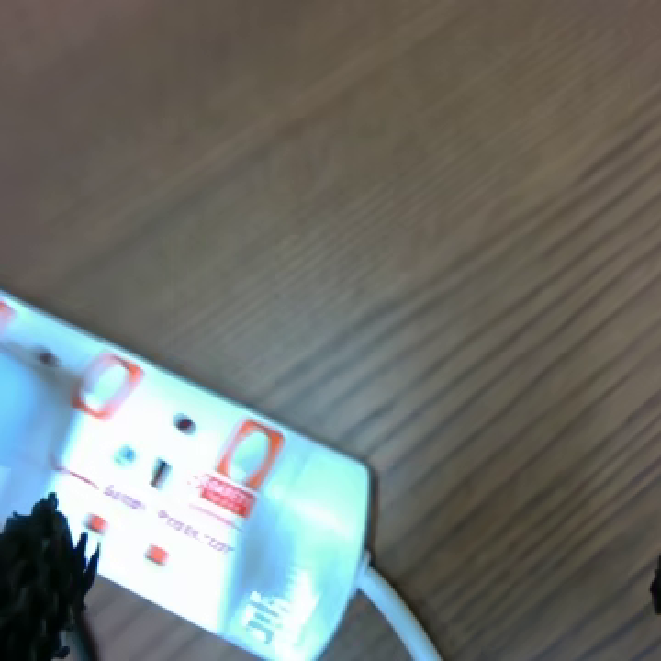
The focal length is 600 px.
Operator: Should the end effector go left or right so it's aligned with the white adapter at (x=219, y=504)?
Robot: left
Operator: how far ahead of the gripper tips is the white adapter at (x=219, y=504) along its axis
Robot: 7.6 cm
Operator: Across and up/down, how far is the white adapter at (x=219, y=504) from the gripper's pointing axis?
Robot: left: 5.4 cm, down: 5.8 cm
